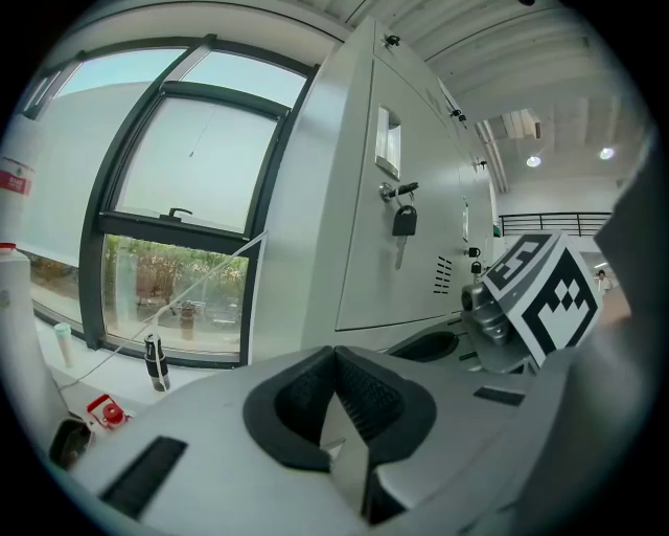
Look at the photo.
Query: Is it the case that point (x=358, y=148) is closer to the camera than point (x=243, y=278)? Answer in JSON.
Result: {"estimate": true}
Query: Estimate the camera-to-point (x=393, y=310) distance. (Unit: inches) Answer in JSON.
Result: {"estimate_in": 6.6}
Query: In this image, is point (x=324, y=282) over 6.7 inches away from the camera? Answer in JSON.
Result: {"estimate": false}
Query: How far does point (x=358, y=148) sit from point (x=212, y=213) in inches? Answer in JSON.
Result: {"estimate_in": 29.3}
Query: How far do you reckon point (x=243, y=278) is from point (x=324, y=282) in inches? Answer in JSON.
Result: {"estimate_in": 28.5}
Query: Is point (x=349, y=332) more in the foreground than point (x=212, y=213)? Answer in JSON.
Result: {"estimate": true}
